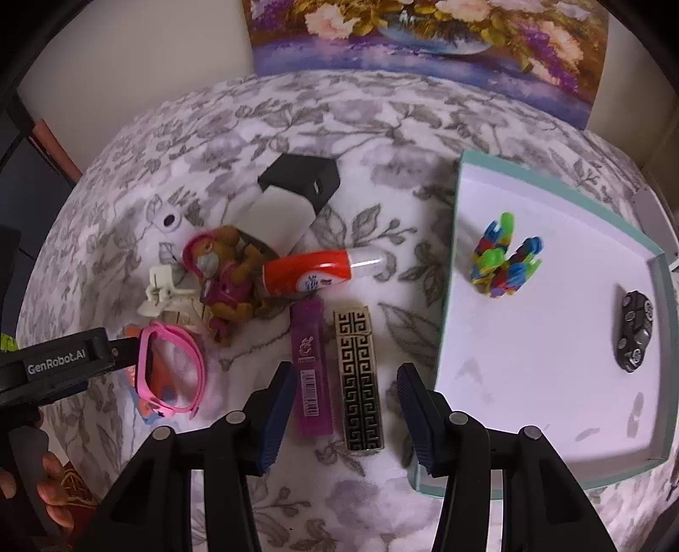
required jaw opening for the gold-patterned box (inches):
0.8
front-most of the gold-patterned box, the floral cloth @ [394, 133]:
gold-patterned box
